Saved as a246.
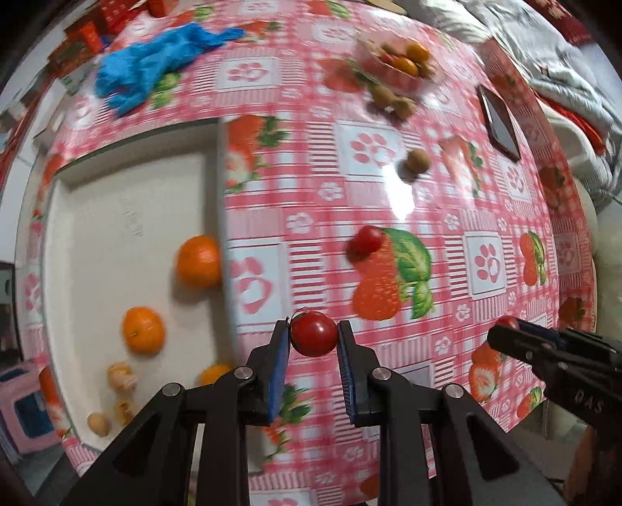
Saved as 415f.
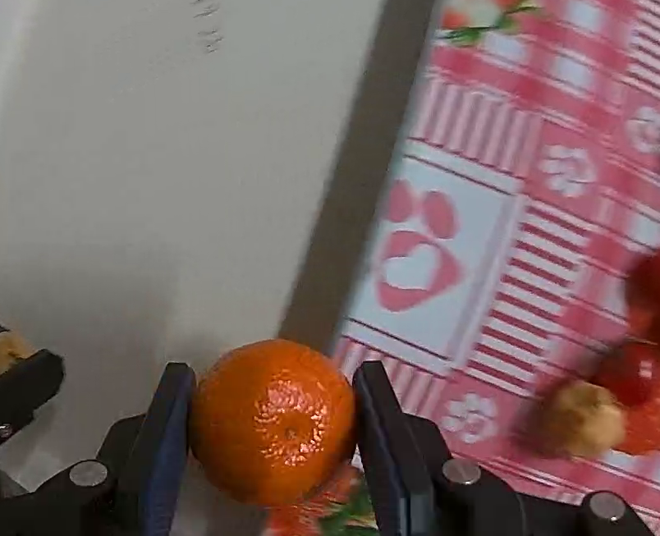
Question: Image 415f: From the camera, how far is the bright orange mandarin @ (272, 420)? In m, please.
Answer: 0.099 meters

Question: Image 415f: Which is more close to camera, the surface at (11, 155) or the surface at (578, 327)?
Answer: the surface at (578, 327)

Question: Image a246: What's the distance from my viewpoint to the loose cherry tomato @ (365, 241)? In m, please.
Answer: 0.183 meters

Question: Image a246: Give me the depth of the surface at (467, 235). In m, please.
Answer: 0.219 meters

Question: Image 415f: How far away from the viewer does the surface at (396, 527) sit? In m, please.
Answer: 0.073 meters

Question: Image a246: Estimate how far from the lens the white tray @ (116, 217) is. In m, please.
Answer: 0.163 meters

